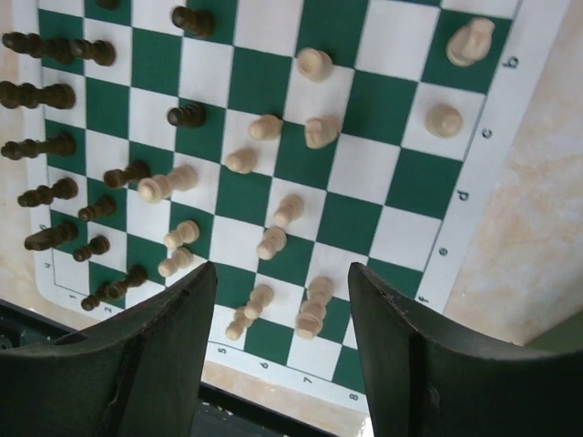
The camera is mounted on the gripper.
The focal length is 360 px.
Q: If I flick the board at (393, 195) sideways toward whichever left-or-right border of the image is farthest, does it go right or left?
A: Left
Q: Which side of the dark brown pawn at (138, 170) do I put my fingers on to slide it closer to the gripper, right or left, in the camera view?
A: Left
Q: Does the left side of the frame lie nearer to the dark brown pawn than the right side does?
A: Yes
